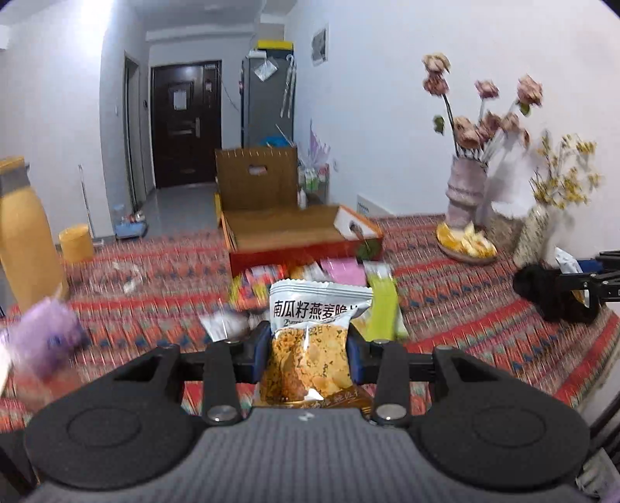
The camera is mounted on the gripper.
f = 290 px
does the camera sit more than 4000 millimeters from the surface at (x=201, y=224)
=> no
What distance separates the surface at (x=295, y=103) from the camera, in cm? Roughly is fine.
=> 285
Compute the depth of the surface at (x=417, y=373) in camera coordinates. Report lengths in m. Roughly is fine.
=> 0.09
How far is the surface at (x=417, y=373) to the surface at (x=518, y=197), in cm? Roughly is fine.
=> 93
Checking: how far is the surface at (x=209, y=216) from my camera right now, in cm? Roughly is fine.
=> 315
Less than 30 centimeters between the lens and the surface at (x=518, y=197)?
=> no
